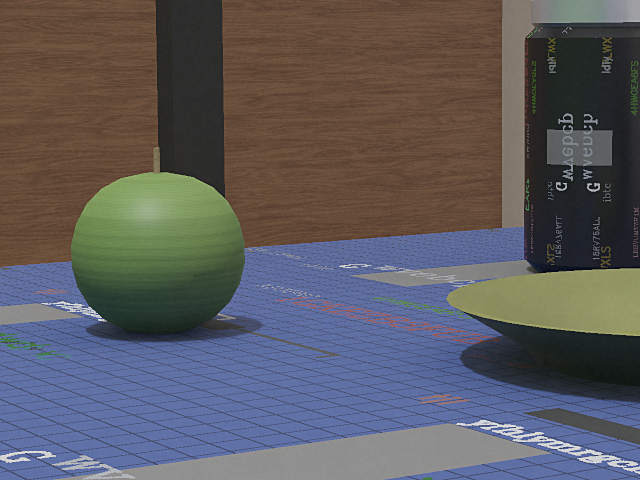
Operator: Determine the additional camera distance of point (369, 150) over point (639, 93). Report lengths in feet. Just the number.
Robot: 13.1
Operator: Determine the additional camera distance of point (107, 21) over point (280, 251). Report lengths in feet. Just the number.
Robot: 10.9
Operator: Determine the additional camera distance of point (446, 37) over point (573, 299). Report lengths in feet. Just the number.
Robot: 14.0
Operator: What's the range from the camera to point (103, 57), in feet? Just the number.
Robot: 14.2
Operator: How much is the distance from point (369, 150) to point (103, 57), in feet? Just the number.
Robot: 2.8
